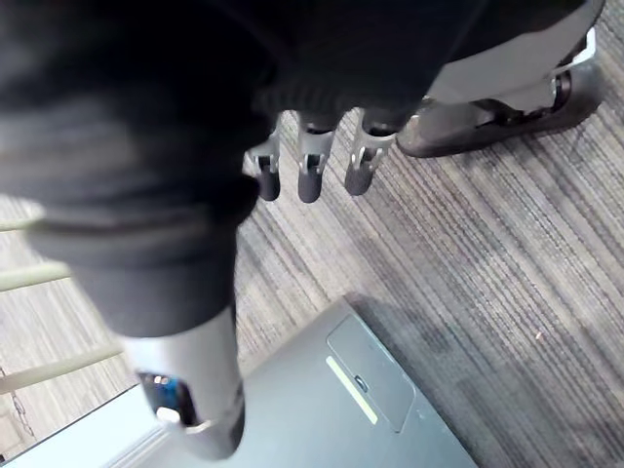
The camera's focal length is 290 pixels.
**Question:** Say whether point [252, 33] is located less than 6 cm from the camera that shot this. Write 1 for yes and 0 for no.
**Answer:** 1

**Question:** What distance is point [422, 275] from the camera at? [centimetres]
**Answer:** 41.7 cm

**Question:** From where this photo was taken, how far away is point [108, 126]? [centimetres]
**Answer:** 3.9 cm

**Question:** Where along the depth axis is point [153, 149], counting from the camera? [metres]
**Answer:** 0.042 m

